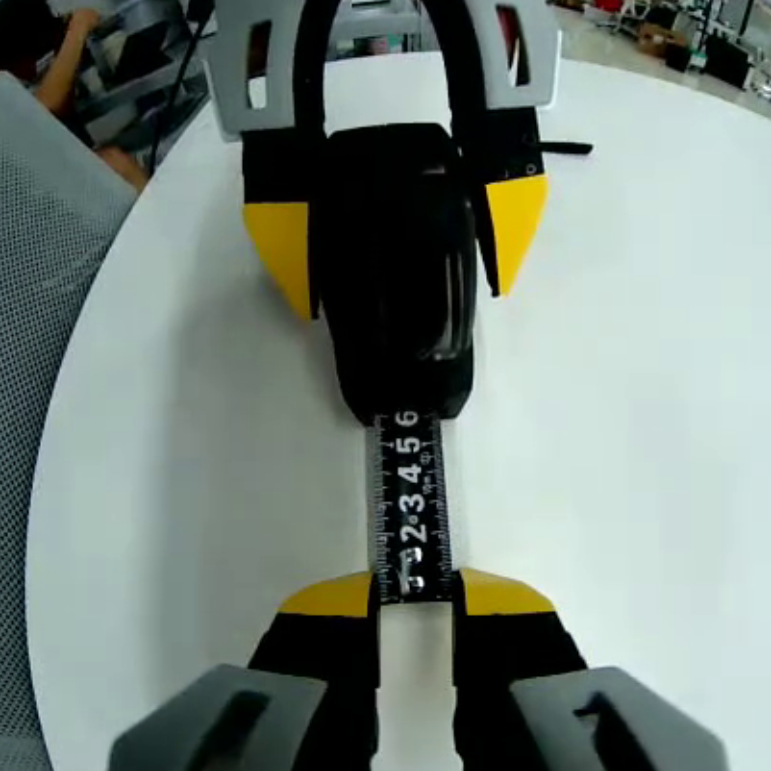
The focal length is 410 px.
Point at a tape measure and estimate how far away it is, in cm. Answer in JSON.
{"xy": [410, 533], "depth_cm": 11.9}
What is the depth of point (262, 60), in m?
0.081
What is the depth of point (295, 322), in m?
0.170
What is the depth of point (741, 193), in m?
0.227
